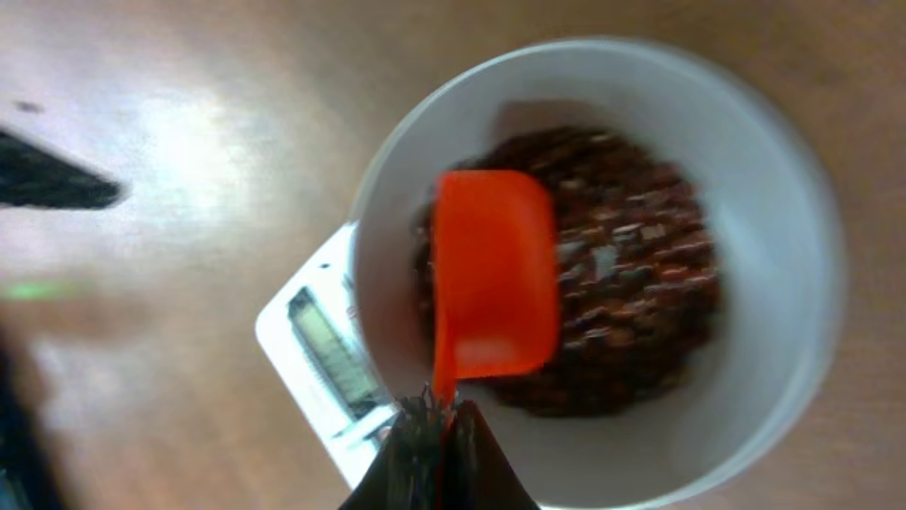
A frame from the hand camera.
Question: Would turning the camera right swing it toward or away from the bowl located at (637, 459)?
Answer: toward

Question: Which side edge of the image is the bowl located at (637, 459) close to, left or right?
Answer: right

